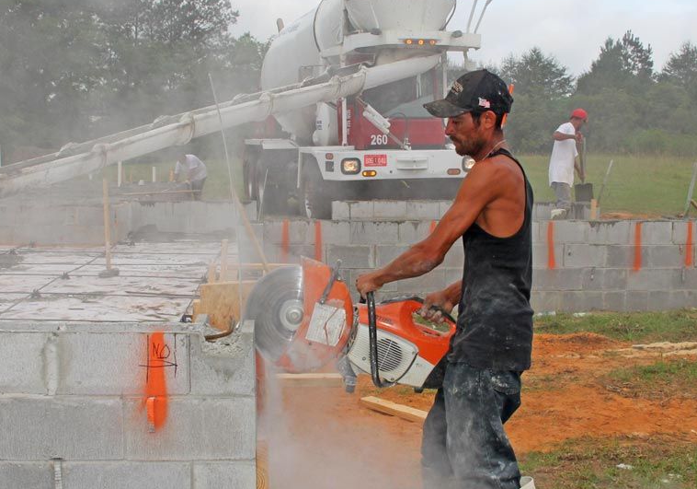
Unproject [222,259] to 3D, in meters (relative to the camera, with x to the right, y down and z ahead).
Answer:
(-0.76, 0.09, 5.30)

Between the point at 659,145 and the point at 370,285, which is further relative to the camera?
the point at 659,145

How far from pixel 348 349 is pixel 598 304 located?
5.79 metres

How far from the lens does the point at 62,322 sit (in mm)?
3496

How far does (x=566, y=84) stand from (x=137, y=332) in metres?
53.1

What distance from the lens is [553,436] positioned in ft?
17.6

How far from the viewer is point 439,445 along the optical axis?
3.72 metres

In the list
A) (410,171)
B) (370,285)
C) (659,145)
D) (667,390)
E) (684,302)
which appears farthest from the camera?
(659,145)

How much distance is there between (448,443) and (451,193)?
7963mm

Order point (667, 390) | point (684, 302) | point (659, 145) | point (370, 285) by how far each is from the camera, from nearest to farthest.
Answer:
point (370, 285) < point (667, 390) < point (684, 302) < point (659, 145)

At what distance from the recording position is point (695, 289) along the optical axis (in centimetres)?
900

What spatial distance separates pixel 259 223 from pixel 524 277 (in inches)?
215

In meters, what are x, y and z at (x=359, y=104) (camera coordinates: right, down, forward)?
(0.14, -1.82, 11.45)

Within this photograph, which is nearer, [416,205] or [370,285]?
[370,285]

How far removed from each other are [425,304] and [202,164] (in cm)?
1313

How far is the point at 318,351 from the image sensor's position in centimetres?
375

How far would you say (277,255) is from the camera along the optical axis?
28.7 feet

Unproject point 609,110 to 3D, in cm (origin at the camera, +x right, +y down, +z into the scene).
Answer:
(1276, -657, 4256)

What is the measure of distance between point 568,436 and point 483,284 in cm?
232

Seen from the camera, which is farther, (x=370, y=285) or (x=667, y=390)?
(x=667, y=390)

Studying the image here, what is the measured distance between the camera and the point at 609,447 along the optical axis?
5.06 meters

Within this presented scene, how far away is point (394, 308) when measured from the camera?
3777 mm

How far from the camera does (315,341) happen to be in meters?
3.72
